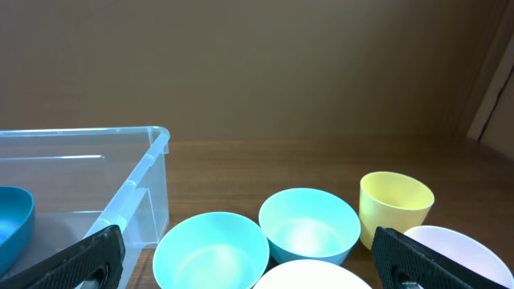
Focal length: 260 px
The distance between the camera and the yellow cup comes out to 33.8 cm.
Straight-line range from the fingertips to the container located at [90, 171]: 35.1 cm.
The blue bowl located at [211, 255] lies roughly 25.0 cm from the fingertips.
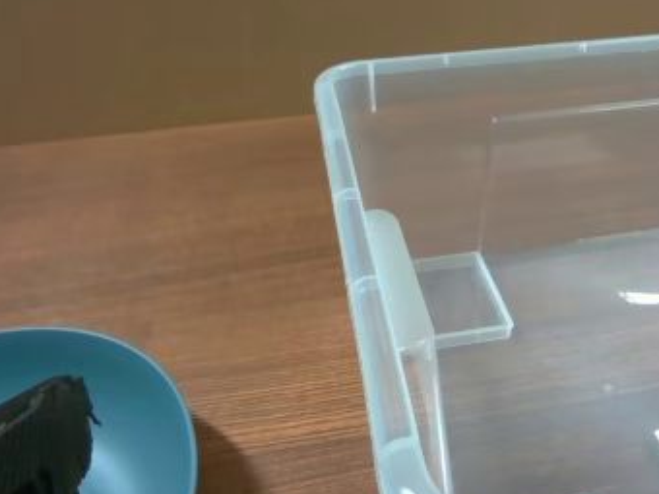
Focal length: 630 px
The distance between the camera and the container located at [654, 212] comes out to 41.2 cm.
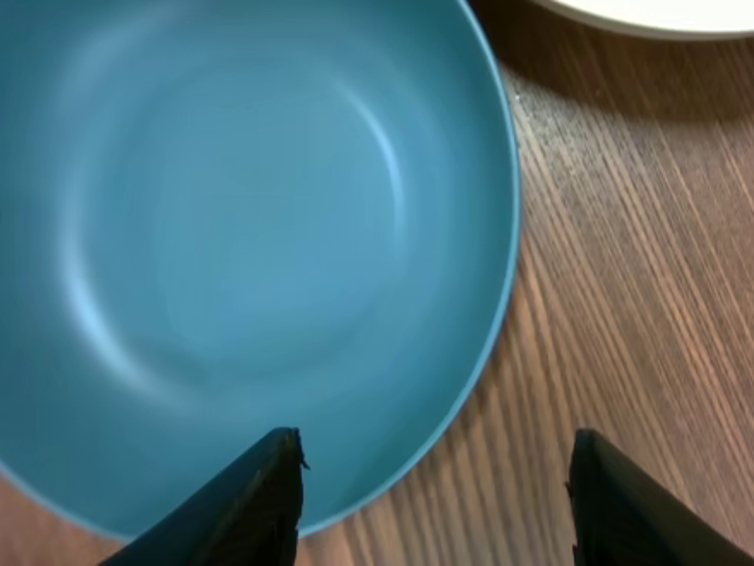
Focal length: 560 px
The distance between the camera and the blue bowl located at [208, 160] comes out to 20.6 cm.
